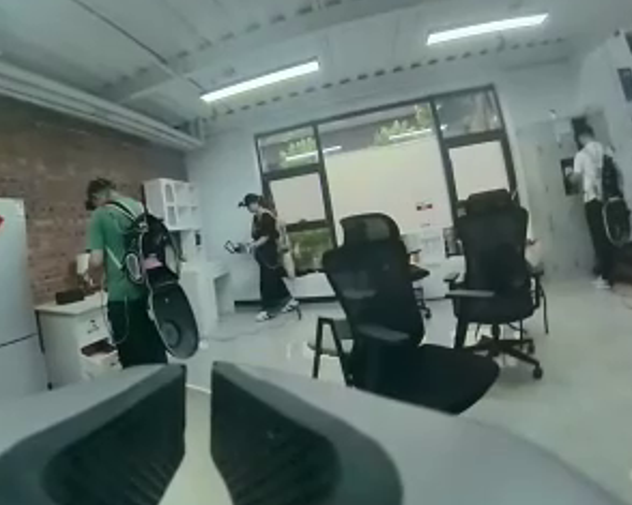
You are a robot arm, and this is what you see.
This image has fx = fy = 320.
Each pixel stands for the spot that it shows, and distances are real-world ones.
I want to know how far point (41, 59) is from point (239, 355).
9.9 feet
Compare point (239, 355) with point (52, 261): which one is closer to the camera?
point (52, 261)
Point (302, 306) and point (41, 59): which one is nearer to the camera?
point (41, 59)
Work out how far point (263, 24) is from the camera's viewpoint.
7.4 feet
